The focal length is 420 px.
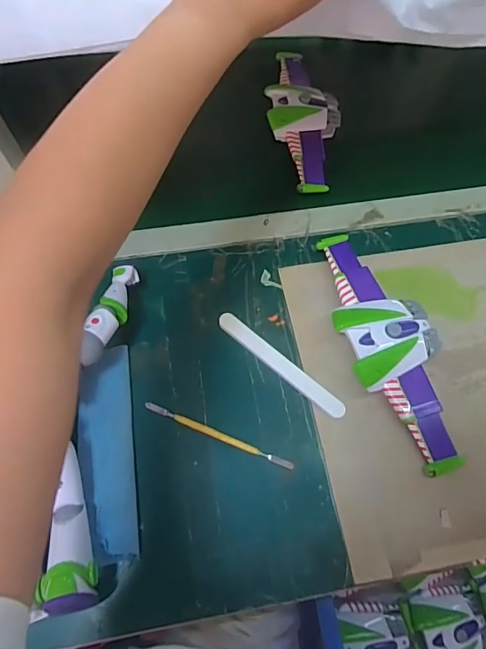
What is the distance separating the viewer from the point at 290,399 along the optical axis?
46.7 cm

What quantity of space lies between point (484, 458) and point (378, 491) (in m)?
0.12

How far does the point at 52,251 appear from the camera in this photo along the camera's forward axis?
0.612 ft

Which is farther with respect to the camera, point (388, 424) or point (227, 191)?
point (227, 191)

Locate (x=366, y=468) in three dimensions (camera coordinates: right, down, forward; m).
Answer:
(0.127, 0.148, 0.435)

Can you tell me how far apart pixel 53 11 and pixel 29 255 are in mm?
203

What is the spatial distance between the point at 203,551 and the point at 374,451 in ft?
0.65

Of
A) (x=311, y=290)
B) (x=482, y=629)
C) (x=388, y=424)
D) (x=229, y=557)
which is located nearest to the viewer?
(x=229, y=557)

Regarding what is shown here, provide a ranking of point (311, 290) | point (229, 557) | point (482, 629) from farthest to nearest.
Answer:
point (482, 629) > point (311, 290) > point (229, 557)

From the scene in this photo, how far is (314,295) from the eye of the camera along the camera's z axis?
511mm

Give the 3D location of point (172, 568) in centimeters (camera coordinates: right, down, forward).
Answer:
(-6.7, 23.2, 40.1)

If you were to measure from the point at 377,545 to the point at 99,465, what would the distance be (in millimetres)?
286

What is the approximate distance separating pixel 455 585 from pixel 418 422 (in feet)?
1.14

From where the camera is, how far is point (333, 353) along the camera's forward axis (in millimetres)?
483

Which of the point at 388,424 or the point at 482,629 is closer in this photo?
the point at 388,424

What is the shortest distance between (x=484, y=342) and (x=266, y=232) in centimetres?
29.7

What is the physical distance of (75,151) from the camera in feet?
0.66

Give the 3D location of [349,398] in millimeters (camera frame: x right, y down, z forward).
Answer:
(116, 80, 459)

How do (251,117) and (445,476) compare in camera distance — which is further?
(251,117)

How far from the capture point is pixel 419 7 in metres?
0.31

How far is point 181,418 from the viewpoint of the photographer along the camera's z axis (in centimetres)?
45.3

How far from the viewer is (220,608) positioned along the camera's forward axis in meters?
0.39

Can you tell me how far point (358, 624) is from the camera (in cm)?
57.7
